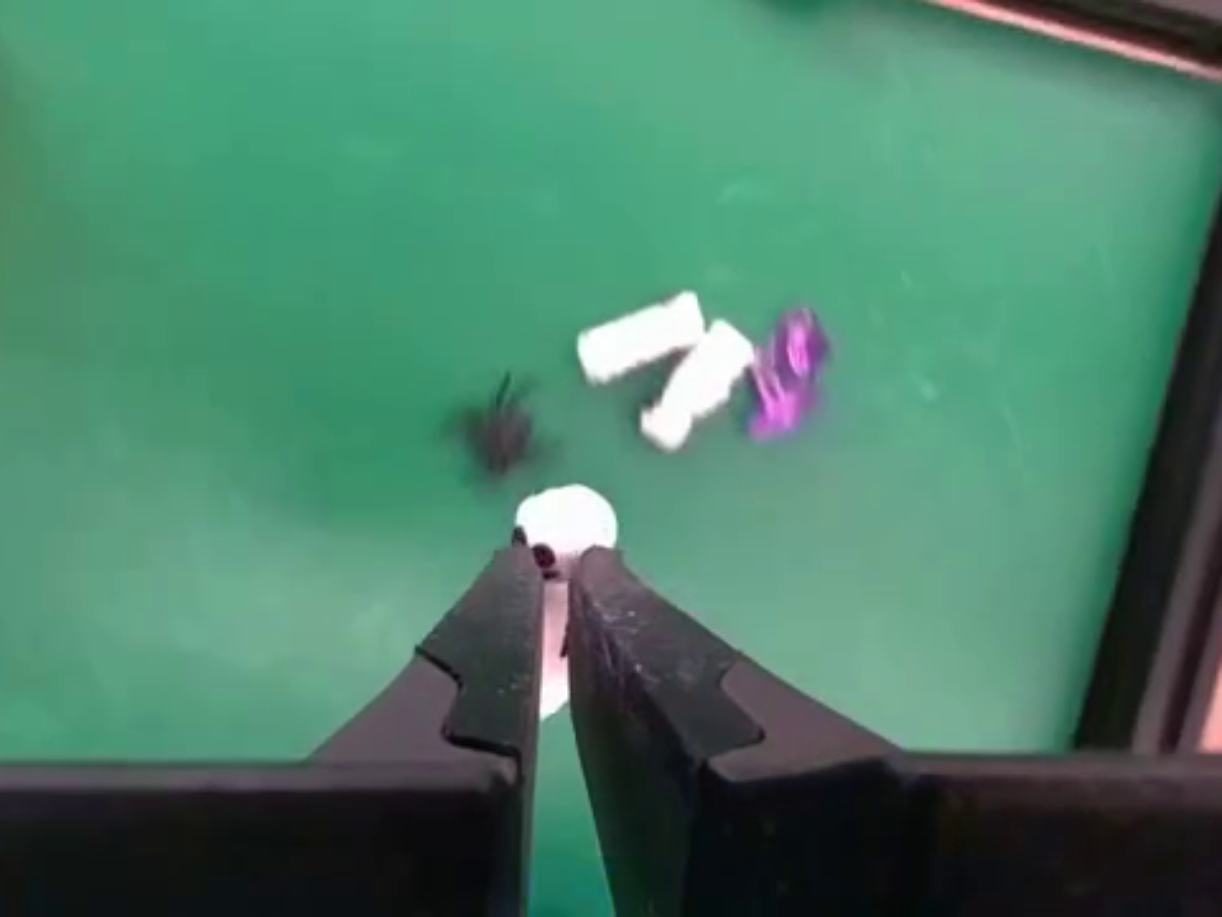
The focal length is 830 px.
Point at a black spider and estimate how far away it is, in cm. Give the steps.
Location: (497, 424)
Endpoints: (469, 444), (527, 412)
Span in pixels = sqrt((527 - 469)**2 + (444 - 412)**2) = 66 px
Actual span ~ 1.8 cm
Distance from the camera = focal length * actual span / span in pixels = 830 * 1.8 / 66 = 22.6 cm
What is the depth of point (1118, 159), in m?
0.233
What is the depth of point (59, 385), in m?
0.228
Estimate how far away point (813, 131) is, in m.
0.231
